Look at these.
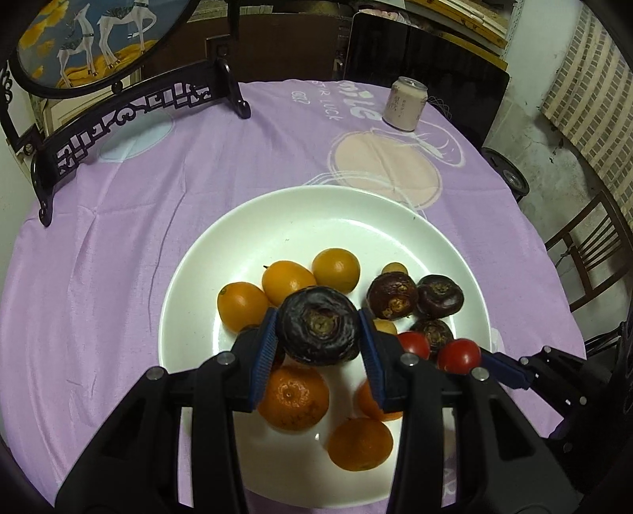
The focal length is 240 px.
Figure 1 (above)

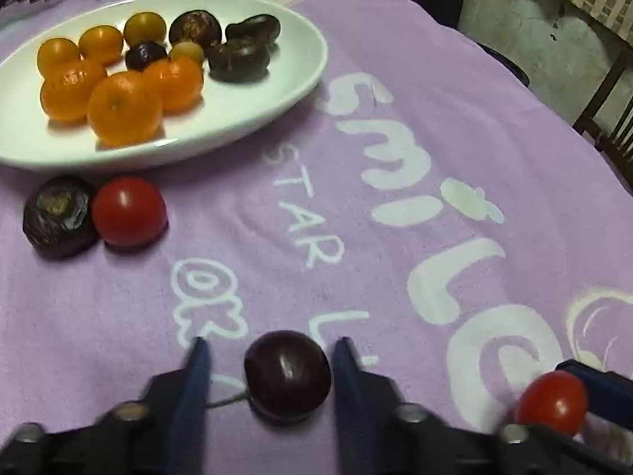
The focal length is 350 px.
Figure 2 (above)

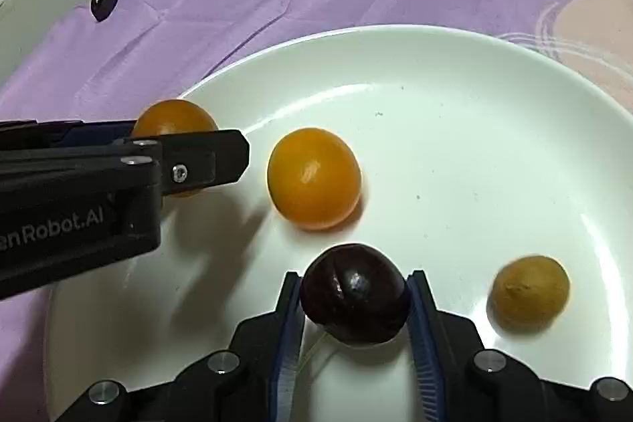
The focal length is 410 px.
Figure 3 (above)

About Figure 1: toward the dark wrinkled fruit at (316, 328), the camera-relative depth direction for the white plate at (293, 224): closer
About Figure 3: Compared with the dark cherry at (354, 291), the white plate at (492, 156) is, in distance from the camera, farther.
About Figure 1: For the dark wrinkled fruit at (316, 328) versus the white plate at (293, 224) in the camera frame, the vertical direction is down.
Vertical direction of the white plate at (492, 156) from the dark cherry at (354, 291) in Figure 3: up
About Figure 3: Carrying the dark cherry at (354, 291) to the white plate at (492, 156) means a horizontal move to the right in the frame.
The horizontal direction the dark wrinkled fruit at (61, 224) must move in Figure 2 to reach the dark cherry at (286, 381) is right.
